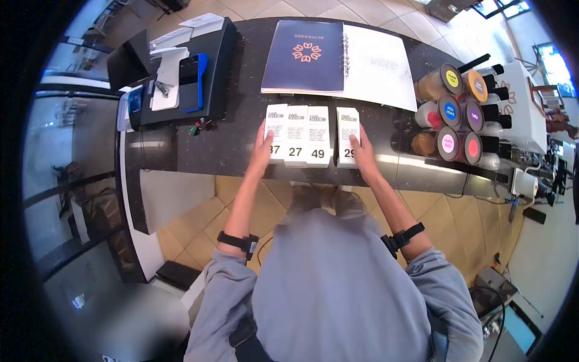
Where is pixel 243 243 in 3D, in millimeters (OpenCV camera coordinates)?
(-140, 137, 397)

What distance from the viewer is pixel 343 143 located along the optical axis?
0.505 metres

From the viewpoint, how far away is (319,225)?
1.615 ft

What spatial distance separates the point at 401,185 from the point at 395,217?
0.249m

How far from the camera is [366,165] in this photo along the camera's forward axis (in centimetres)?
45.1

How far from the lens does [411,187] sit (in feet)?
1.947

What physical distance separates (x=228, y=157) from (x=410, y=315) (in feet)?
2.045

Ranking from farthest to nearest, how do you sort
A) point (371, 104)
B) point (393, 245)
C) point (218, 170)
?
point (218, 170), point (371, 104), point (393, 245)

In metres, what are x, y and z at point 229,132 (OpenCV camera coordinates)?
(-0.250, -0.170, 0.570)

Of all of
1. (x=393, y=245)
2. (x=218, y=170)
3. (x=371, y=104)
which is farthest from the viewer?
(x=218, y=170)

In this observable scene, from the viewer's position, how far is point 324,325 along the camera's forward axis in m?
0.178

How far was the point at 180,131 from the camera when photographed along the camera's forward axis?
564mm

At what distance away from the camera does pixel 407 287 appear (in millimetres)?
214

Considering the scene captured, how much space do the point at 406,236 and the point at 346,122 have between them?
1.146 ft

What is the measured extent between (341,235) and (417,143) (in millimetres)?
398

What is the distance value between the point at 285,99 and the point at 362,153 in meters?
0.285

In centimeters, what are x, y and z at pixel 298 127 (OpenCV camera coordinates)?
(-1.8, -15.7, 50.7)

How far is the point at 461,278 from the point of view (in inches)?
8.69

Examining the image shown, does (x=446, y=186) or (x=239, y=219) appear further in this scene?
(x=446, y=186)

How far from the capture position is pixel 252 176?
17.90 inches

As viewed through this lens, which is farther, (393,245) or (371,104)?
(371,104)

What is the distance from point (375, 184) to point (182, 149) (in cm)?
65.8
